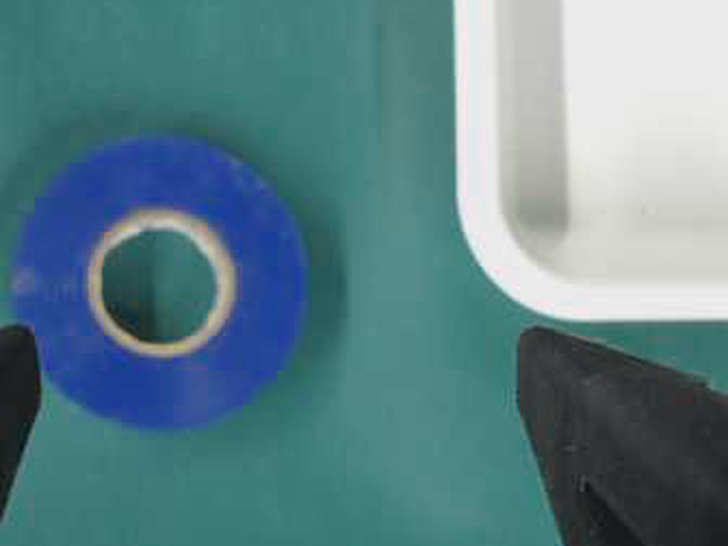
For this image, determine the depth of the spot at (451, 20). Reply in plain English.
Looking through the camera, the spot at (451, 20) is about 15.3 in away.

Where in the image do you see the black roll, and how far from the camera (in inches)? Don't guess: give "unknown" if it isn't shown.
unknown

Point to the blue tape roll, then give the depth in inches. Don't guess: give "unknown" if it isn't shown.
(159, 280), 14.3 in

